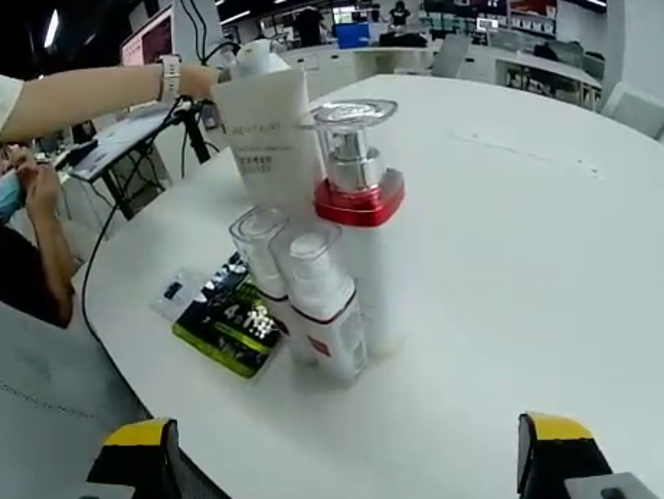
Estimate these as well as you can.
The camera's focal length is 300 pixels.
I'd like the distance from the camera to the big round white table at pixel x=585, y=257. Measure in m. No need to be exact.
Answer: 0.24
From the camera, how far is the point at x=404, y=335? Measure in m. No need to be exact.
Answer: 0.22
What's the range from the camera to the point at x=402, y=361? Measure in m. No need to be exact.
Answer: 0.20
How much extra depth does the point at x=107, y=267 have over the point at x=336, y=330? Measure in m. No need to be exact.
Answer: 0.24
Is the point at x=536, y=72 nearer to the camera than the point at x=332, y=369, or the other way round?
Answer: point at x=332, y=369
